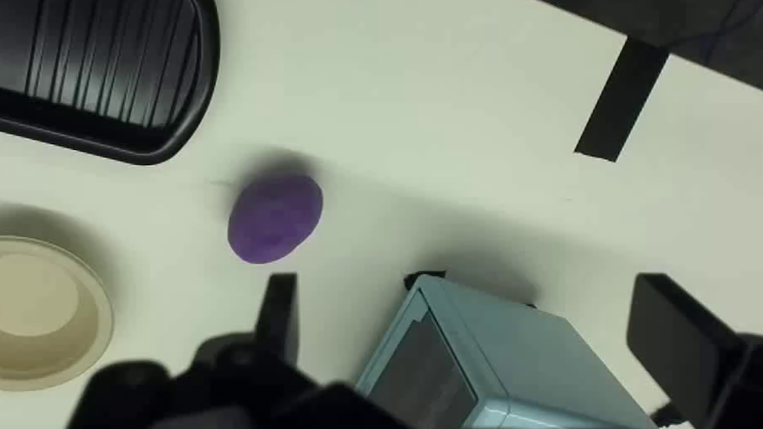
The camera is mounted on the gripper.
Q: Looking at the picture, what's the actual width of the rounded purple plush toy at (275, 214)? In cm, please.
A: 7.4 cm.
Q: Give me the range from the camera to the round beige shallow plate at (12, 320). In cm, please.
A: 55.5 cm.
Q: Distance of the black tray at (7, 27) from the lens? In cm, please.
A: 44.3 cm.
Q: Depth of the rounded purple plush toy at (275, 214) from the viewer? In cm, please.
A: 49.7 cm.
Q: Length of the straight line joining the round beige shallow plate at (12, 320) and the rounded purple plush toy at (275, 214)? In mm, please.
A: 269 mm.
